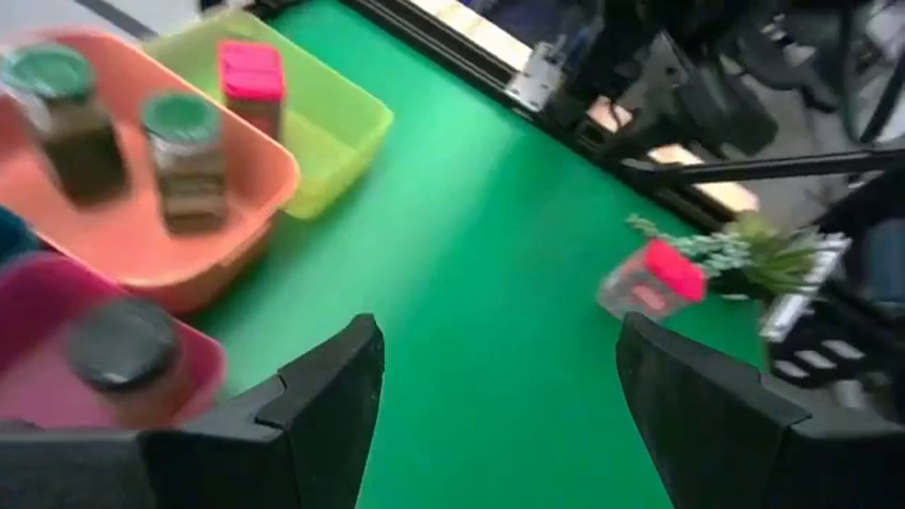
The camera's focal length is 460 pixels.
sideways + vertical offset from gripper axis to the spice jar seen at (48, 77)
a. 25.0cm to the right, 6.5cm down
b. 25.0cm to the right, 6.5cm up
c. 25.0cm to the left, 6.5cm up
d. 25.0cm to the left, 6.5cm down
c

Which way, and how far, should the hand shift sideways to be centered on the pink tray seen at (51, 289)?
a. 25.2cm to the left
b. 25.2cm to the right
a

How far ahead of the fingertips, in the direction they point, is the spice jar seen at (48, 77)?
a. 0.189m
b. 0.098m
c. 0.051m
a

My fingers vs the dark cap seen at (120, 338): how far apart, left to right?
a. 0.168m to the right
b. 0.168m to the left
b

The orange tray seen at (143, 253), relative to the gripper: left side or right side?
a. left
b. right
a

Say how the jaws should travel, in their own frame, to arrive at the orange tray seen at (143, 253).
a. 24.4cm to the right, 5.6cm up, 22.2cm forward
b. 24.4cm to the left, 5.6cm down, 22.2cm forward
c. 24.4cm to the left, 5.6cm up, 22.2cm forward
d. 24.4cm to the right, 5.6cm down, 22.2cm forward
b

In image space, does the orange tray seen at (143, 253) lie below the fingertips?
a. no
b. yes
a

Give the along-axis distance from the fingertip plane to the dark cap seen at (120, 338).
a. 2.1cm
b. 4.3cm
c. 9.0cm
c

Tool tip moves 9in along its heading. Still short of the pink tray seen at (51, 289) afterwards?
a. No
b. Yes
a

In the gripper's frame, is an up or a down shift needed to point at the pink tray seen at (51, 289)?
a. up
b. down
b

